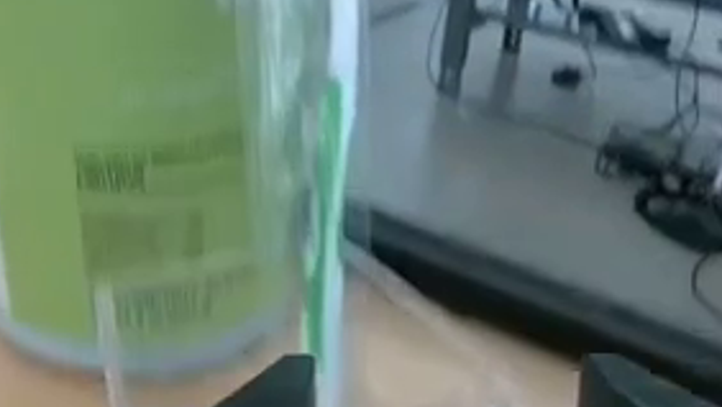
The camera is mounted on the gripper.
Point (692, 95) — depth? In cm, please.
260.4 cm
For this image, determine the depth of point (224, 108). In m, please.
0.214 m
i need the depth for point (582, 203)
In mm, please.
2193 mm
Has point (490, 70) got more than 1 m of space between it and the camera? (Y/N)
Y
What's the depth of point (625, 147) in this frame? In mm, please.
2438 mm
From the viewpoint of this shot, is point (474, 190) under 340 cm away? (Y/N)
Y
